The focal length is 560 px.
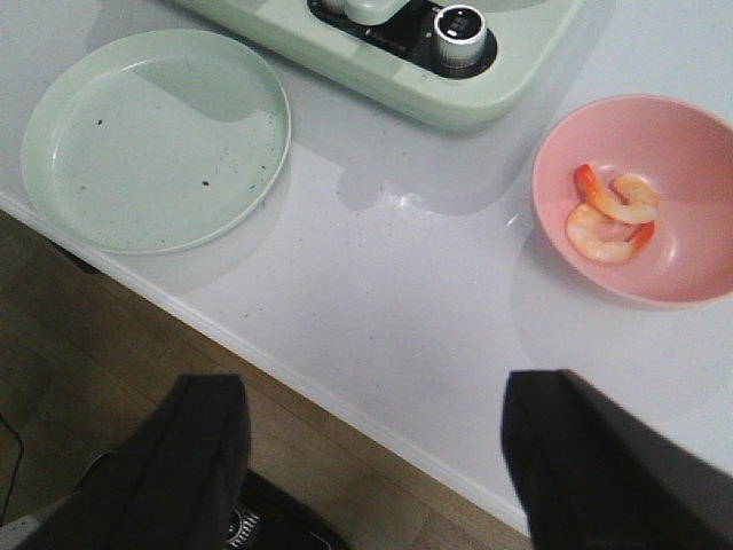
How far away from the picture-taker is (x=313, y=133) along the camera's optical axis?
1.345 ft

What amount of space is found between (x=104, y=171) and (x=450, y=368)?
273 millimetres

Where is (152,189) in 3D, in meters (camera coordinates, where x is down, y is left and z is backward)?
(-0.050, 0.145, -0.391)

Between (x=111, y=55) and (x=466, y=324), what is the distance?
327 millimetres

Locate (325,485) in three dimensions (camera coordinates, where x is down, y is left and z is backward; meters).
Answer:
(0.417, 0.069, -1.059)

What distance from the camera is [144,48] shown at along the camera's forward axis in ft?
1.415

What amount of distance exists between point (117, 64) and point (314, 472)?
2.771ft

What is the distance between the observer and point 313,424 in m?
1.102

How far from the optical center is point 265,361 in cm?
34.8

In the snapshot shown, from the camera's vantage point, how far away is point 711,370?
0.336 metres

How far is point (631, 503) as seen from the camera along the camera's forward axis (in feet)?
0.253

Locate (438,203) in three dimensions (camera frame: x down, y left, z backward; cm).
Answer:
(-4.0, -5.2, -38.6)

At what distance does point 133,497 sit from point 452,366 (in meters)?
0.277

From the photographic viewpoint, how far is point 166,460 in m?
0.089

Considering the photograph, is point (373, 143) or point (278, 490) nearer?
point (373, 143)

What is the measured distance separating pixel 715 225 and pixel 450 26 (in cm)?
20.0

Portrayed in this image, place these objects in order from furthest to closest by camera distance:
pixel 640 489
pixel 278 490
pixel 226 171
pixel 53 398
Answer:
pixel 53 398, pixel 278 490, pixel 226 171, pixel 640 489

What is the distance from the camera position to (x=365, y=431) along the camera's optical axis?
1.083ft

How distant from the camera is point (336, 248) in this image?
37.4 cm

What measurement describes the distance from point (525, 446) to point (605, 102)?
0.981ft

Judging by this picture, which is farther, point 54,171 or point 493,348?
point 54,171

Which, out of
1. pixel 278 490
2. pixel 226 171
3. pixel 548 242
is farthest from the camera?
pixel 278 490

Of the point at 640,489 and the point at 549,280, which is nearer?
the point at 640,489
